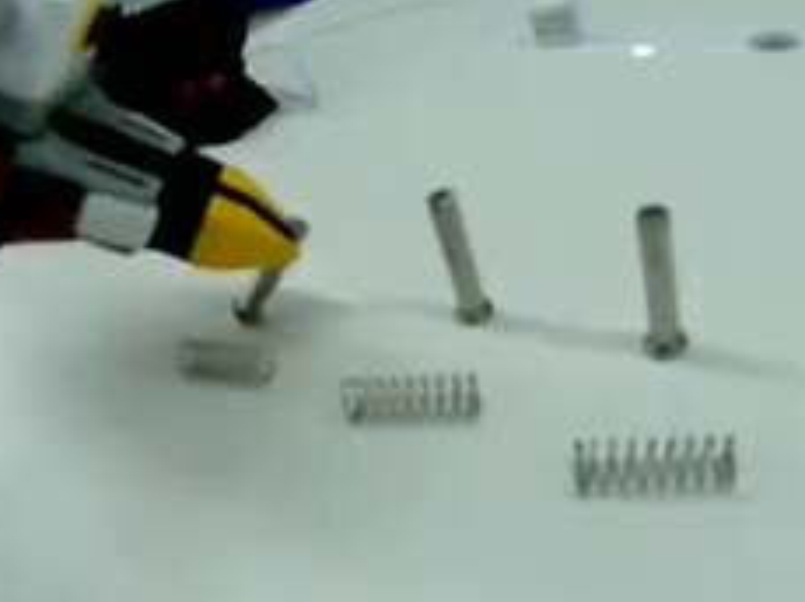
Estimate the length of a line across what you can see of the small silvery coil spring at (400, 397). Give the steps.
True span ≈ 5.4 cm
Opposite edges: (341, 397), (481, 397)
Span in the image = 481 − 341 = 140 px
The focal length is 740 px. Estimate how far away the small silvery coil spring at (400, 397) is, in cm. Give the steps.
Distance from the camera = focal length × true span ÷ span in the image = 740 × 5.4 ÷ 140 = 28.5 cm
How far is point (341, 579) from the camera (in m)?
0.219
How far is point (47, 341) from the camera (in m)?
0.416
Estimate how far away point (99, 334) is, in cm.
39.9
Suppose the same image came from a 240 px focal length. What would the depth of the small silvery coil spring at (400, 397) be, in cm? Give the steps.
Distance from the camera = focal length × true span ÷ span in the image = 240 × 5.4 ÷ 140 = 9.3 cm
